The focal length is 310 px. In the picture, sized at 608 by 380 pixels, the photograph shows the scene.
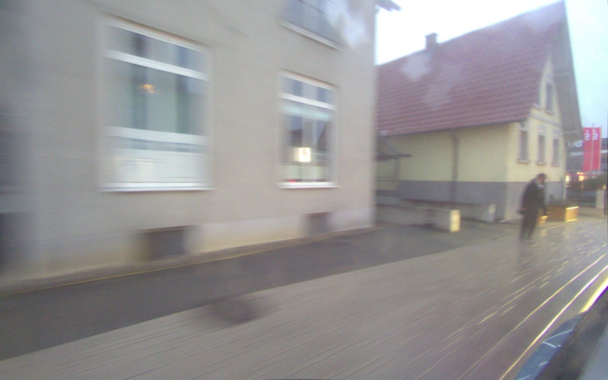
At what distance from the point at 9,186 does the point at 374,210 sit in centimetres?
966

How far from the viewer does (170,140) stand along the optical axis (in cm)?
528

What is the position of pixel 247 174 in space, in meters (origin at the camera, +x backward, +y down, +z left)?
(-6.23, -0.24, 1.05)

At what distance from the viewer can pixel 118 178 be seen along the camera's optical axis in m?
4.77

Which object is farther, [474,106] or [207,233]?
[474,106]

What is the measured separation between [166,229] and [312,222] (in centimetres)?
352

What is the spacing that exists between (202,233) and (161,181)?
3.64 feet

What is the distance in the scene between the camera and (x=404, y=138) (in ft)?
51.2

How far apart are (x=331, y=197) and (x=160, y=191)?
4.16 meters

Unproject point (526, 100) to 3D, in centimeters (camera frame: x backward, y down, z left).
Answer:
(-1181, -309, -850)

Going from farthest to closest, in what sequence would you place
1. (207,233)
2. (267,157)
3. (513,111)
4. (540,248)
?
1. (513,111)
2. (540,248)
3. (267,157)
4. (207,233)

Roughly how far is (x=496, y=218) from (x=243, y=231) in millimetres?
9567

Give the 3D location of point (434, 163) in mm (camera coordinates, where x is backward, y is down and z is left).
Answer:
(-14400, -1023, -6149)

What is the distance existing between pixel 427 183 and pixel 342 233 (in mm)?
8494

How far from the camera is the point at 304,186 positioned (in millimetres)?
7254

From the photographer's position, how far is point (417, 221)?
9.88m

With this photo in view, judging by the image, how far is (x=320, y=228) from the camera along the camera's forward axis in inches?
312

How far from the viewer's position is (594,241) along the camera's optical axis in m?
8.13

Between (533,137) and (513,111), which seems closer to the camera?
(513,111)

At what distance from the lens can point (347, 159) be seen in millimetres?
8321

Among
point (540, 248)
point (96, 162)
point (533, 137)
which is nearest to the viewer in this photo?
point (96, 162)

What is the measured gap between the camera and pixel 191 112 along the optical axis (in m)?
5.74

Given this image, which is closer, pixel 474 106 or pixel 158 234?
pixel 158 234
